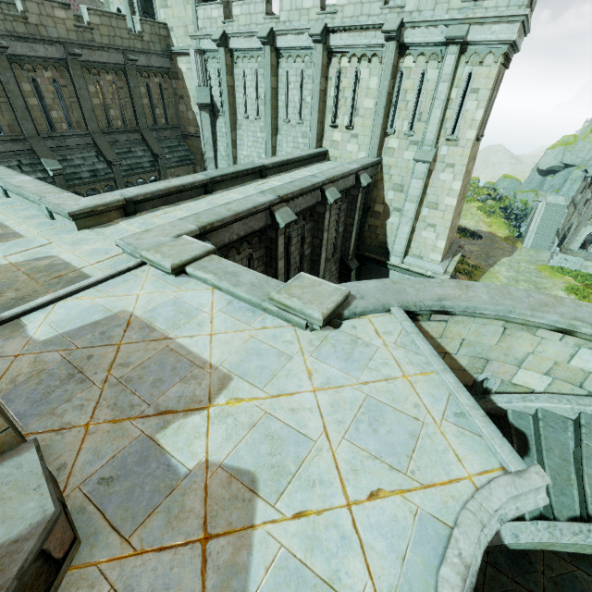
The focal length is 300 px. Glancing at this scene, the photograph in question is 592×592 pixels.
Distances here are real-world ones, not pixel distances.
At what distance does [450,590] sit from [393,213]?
16.3 m

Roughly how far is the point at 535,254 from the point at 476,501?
36.8 meters

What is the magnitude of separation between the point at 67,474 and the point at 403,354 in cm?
398

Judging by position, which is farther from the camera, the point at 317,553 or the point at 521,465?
the point at 521,465

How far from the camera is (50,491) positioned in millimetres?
2070

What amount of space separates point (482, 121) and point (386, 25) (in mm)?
5856

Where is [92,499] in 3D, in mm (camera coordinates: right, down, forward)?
(-1770, 1778, 2580)

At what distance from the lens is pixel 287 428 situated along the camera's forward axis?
3188 mm

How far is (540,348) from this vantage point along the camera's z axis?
5254mm

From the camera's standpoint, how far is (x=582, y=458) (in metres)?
4.40

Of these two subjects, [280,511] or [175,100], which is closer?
[280,511]

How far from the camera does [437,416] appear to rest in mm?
3375

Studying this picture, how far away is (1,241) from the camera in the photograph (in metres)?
7.30

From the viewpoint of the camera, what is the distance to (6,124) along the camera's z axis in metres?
14.9

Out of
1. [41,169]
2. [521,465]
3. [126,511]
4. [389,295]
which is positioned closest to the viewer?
[126,511]

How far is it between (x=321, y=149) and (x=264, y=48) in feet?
19.6

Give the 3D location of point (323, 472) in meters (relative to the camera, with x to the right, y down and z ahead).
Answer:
(0.26, 1.69, 2.84)

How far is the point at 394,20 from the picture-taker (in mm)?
12297

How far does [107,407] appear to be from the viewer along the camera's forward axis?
3.32 m

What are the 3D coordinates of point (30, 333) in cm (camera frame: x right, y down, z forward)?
(-379, 54, 423)

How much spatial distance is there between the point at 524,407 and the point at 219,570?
19.1ft

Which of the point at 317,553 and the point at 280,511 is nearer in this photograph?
the point at 317,553

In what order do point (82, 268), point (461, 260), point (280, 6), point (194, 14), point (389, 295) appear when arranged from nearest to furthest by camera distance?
point (389, 295) < point (82, 268) < point (280, 6) < point (194, 14) < point (461, 260)
